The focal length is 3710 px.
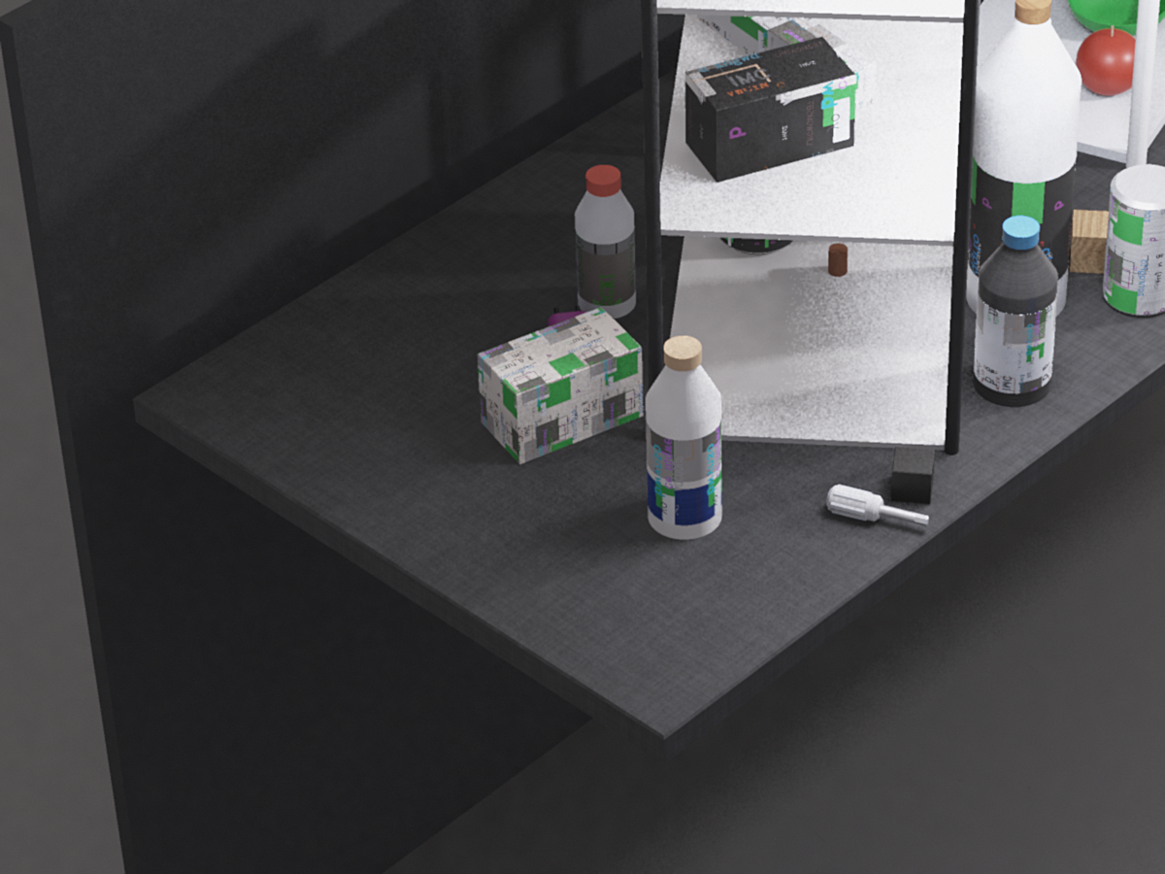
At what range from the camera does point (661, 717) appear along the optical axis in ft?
9.489

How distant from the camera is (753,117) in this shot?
304.2cm

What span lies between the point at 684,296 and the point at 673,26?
50.0 centimetres

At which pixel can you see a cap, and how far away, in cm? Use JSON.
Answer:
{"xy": [838, 259], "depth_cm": 330.6}

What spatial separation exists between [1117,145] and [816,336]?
15.83 inches

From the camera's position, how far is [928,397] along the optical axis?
10.439 ft

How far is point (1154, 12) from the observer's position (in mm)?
3333

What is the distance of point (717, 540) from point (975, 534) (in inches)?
54.64

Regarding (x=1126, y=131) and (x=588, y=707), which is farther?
(x=1126, y=131)

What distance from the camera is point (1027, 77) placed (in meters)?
3.113

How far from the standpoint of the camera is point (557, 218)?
3410 mm

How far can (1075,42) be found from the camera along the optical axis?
3.593m

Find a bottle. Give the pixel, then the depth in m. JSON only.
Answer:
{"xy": [1015, 319], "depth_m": 3.118}

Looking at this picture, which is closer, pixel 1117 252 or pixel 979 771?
pixel 1117 252

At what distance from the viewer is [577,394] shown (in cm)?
312.5

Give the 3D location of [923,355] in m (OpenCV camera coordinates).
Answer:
(0.297, -0.070, 3.227)

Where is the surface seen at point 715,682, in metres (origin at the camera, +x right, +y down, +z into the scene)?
(0.104, 0.193, 2.921)

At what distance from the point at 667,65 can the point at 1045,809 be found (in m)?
0.934

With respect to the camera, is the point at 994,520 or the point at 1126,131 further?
the point at 994,520
